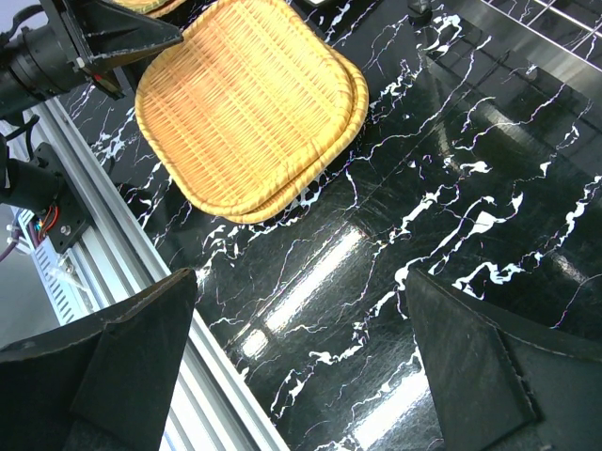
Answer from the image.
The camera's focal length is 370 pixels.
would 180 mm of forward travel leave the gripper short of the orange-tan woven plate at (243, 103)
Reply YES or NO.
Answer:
YES
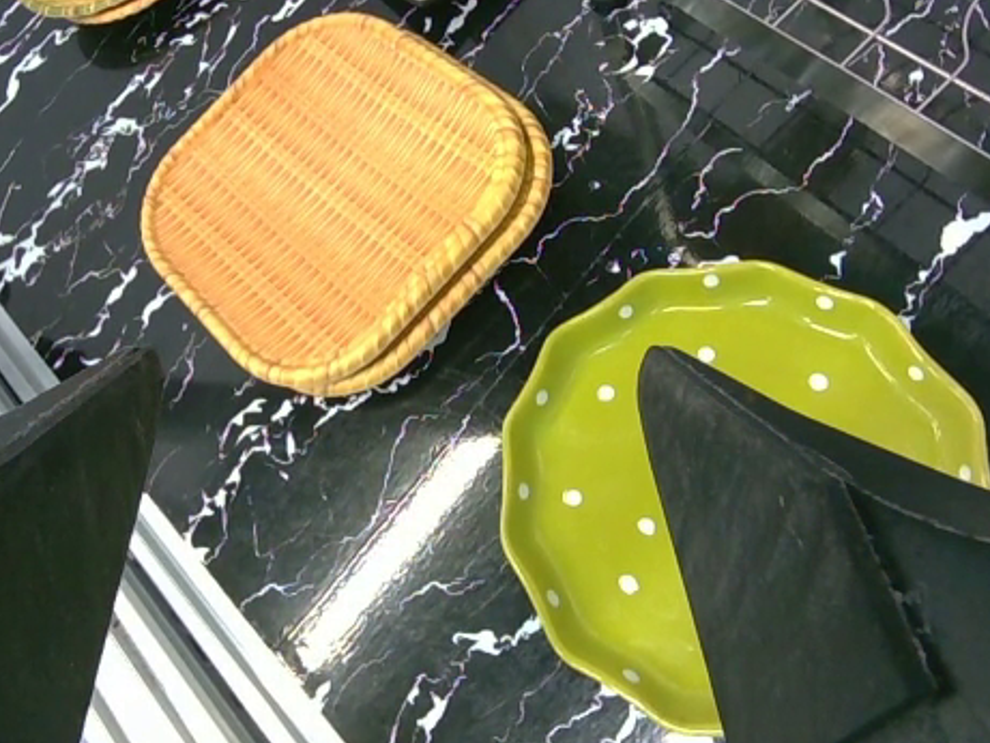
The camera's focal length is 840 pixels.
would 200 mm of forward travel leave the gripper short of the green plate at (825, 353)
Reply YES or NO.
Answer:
NO
